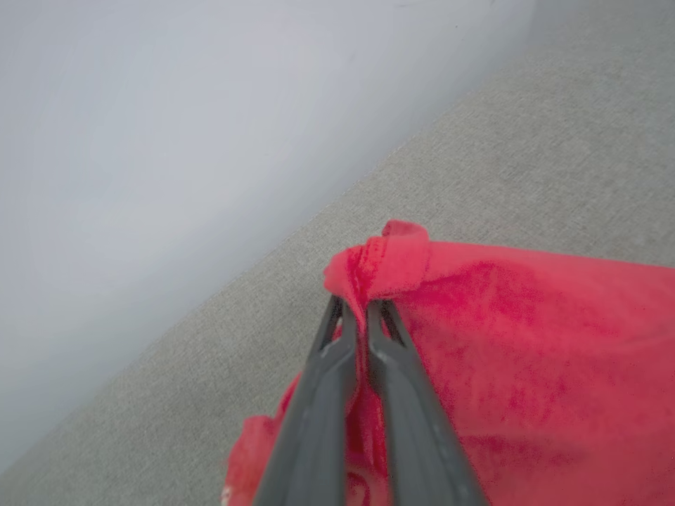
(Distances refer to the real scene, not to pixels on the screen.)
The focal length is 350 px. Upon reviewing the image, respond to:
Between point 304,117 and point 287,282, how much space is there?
169 millimetres

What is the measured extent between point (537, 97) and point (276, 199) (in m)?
0.282

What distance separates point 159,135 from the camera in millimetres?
276

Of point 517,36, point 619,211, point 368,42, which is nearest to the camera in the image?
point 619,211

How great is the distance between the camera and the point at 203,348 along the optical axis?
0.265 metres

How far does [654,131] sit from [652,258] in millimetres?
123

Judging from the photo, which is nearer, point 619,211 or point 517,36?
point 619,211

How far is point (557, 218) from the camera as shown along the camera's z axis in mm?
230

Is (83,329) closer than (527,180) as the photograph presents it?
No

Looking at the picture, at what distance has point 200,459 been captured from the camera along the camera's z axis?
22.2 cm

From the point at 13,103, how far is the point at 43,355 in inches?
10.24

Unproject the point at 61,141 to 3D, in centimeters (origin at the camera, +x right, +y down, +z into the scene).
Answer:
(-19.1, -7.7, 24.3)

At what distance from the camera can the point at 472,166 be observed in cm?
27.6

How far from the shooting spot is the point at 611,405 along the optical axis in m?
0.158

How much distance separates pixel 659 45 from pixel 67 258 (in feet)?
1.913

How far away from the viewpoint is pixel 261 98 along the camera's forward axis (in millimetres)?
300

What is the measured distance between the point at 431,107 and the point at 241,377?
0.371m

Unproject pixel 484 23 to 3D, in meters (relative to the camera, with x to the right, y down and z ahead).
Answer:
(0.168, -0.263, 0.371)

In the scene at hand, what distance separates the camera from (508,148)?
27.6cm

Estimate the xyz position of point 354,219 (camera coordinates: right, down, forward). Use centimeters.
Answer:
(1.4, -2.7, 28.3)

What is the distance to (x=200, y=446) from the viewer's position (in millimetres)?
227

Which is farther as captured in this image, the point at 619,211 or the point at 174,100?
the point at 174,100

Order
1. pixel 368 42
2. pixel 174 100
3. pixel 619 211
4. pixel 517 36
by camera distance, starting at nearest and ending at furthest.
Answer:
pixel 619 211 → pixel 174 100 → pixel 368 42 → pixel 517 36
